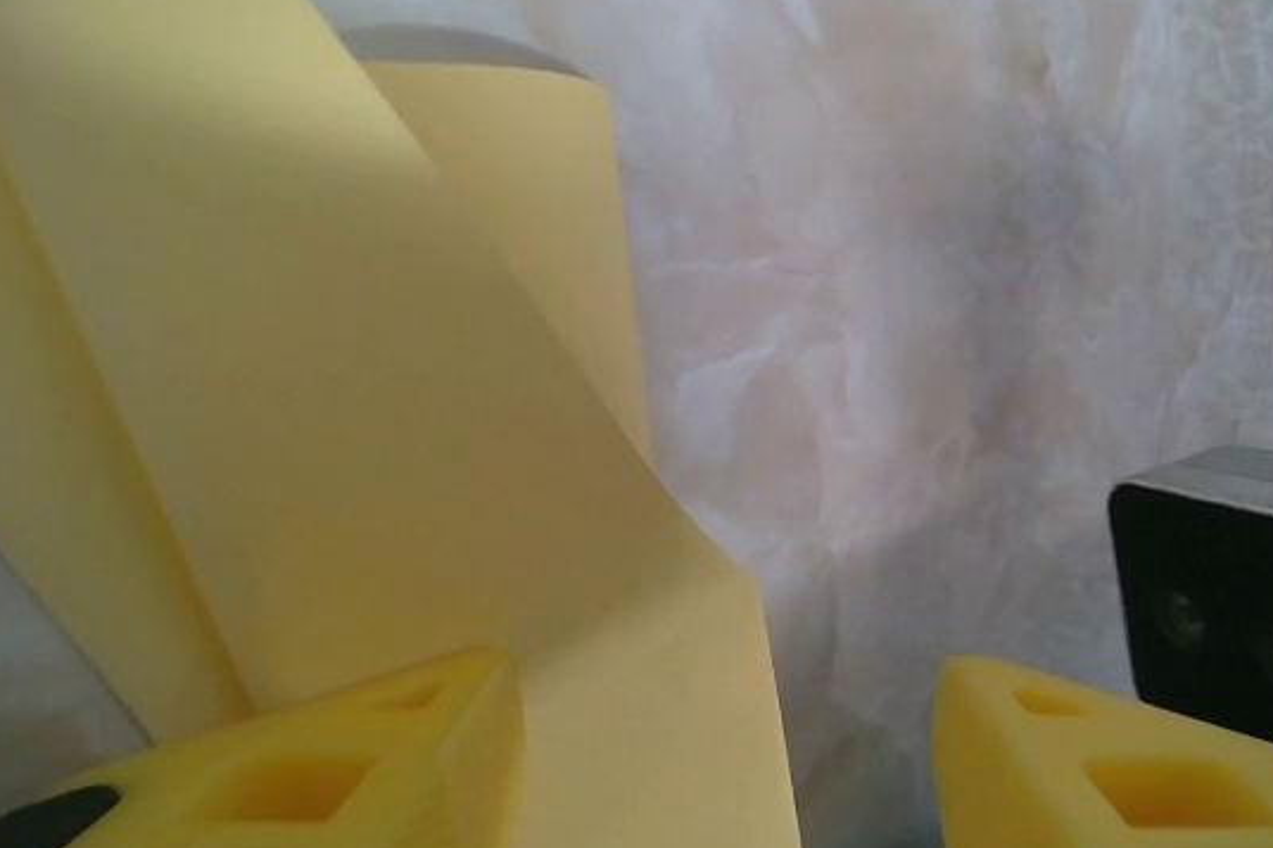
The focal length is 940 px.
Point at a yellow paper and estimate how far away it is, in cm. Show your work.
Pixel: (395, 481)
Endpoints: (179, 539), (516, 284)
Span in pixels = √((516 − 179)² + (539 − 284)²) = 423 px
True span ≈ 3.7 cm
Depth = focal length × true span / span in pixels = 940 × 3.7 / 423 = 8.2 cm
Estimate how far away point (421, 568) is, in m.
0.087
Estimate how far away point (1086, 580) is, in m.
0.218
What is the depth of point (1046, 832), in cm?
6.4
